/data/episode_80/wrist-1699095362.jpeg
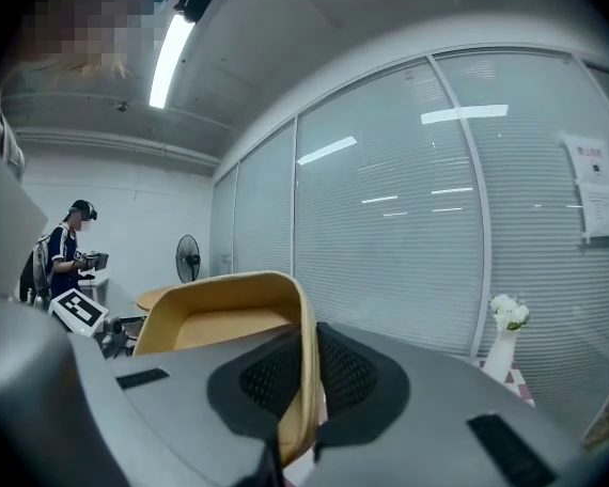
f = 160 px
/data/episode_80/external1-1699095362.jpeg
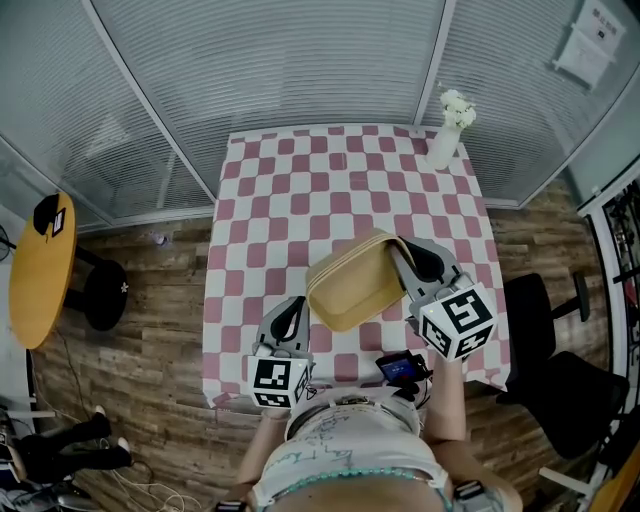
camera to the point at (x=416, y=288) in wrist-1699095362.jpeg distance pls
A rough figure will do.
It's about 62 cm away.
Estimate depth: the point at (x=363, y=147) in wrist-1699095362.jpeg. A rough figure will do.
The point at (x=363, y=147) in wrist-1699095362.jpeg sits about 81 cm away.
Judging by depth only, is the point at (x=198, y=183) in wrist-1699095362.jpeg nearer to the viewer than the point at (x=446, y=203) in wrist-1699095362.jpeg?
no
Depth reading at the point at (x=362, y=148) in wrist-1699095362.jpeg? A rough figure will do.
Approximately 81 cm.
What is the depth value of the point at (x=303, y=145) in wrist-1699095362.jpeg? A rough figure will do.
It's 113 cm away.
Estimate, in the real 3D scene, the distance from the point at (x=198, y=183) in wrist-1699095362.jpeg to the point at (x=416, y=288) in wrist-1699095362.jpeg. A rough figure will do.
It's about 337 cm.
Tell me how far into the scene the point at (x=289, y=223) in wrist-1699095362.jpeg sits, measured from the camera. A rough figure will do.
It's 120 cm away.
